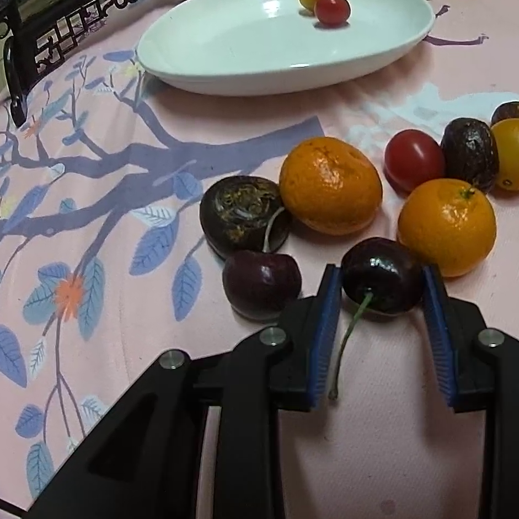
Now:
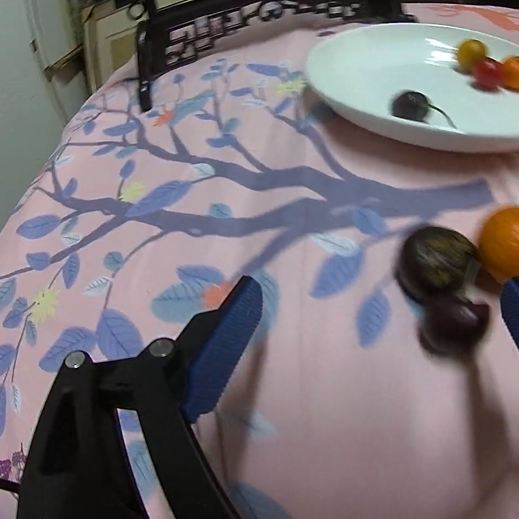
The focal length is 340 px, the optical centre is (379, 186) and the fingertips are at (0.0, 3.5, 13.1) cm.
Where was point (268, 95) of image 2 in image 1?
[117, 80]
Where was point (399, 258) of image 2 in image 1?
[201, 218]
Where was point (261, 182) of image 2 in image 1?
[100, 168]
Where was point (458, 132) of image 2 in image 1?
[280, 71]
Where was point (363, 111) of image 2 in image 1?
[184, 74]
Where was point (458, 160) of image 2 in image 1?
[286, 102]
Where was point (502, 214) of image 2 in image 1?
[299, 148]
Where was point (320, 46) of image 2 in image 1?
[160, 20]
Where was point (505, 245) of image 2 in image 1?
[298, 182]
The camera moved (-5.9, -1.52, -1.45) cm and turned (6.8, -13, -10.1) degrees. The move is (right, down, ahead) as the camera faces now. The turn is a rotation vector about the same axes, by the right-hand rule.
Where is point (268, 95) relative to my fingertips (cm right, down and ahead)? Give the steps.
Same point in image 1: (117, 80)
Lens distortion: too large to triangulate
Estimated depth ≈ 30.8 cm
Right of the camera ≈ -10.7 cm
Down from the camera ≈ -8.8 cm
Offset = (right, down, depth) − fingertips = (-10.7, -8.8, 30.8) − (0.0, 3.5, 13.1) = (-10.7, -12.3, 17.7) cm
Would the fingertips close on that exact spot? no
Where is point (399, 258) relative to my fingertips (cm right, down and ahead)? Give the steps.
Same point in image 1: (201, 218)
Lens distortion: too large to triangulate
Estimated depth ≈ 16.3 cm
Right of the camera = (x − centre x) × depth / focal length = (399 − 379) × 16.3 / 340 = 1.0 cm
Down from the camera = (y − centre y) × depth / focal length = (258 − 186) × 16.3 / 340 = 3.5 cm
Offset = (right, down, depth) − fingertips = (1.0, 3.5, 16.3) − (0.0, 3.5, 13.1) = (1.0, 0.0, 3.2) cm
Would the fingertips close on that exact spot? no
